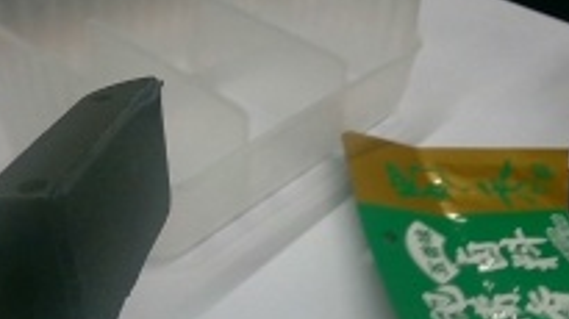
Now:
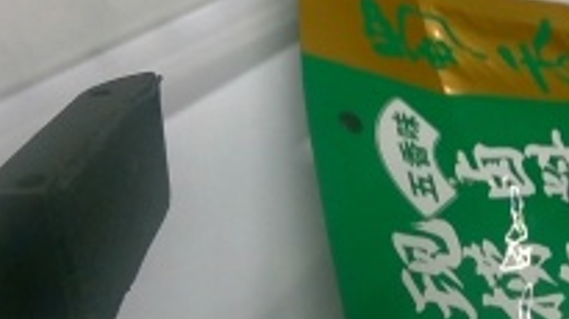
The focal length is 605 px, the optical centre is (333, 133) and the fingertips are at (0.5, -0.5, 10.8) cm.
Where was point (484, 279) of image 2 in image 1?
[480, 315]
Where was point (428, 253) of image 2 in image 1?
[446, 302]
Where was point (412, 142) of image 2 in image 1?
[428, 245]
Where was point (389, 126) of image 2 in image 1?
[413, 237]
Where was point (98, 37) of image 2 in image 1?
[239, 208]
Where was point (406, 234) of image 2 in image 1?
[431, 293]
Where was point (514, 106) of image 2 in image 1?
[491, 218]
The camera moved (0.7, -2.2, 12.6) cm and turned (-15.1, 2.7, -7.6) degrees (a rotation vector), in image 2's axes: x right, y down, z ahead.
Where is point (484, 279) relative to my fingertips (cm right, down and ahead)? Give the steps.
Same point in image 1: (480, 315)
Lens distortion: small
Without the rotation = (480, 315) rotated by (15.1, -2.7, 7.6) degrees = (430, 165)
Parallax in y = 165 - 279 = -114 px
Pixels from centre = 165 - 133 = 32 px
Depth = (focal length × move down - pixels from centre × move ahead) / parallax = (605 × (-2.2) - 32 × 12.6) / (-114) = (-1331 - 403.2) / (-114) = -1734.2 / (-114) = 15.2 cm
Right of the camera = (x - centre x) × depth / focal length = (484 - 333) × 15.2 / 605 = 3.8 cm
Down from the camera = (y - centre y) × depth / focal length = (279 - 133) × 15.2 / 605 = 3.7 cm
From the fingertips = (right, down, depth) - fingertips = (3.8, 3.7, 15.2) - (0.5, -0.5, 10.8) = (3.3, 4.2, 4.4) cm
Between the fingers? no
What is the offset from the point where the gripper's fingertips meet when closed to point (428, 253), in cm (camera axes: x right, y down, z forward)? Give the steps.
Same point in image 1: (446, 302)
Lens distortion: small
Without the rotation = (446, 302) rotated by (15.1, -2.7, 7.6) degrees = (401, 149)
Parallax in y = 149 - 253 = -104 px
Pixels from centre = 149 - 133 = 16 px
Depth = (focal length × move down - pixels from centre × move ahead) / parallax = (605 × (-2.2) - 16 × 12.6) / (-104) = (-1331 - 201.6) / (-104) = -1532.6 / (-104) = 14.7 cm
Right of the camera = (x - centre x) × depth / focal length = (428 - 333) × 14.7 / 605 = 2.3 cm
Down from the camera = (y - centre y) × depth / focal length = (253 - 133) × 14.7 / 605 = 2.9 cm
From the fingertips = (right, down, depth) - fingertips = (2.3, 2.9, 14.7) - (0.5, -0.5, 10.8) = (1.8, 3.4, 3.9) cm
Between the fingers? no
